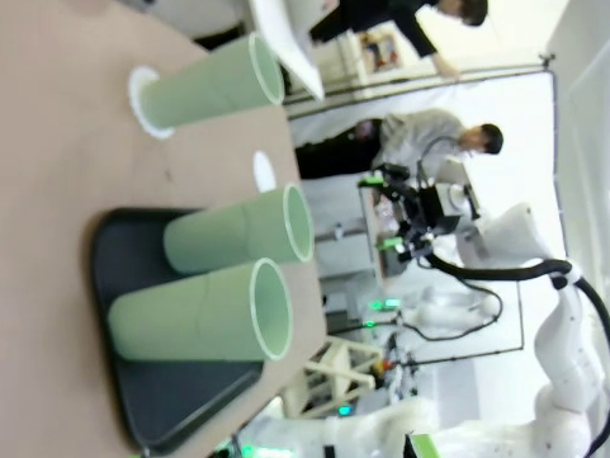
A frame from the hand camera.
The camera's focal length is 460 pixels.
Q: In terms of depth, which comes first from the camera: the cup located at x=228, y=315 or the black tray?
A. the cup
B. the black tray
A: A
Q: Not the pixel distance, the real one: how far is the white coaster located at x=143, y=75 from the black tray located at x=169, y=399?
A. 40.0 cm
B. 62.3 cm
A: A
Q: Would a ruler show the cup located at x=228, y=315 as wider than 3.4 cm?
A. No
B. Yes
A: B
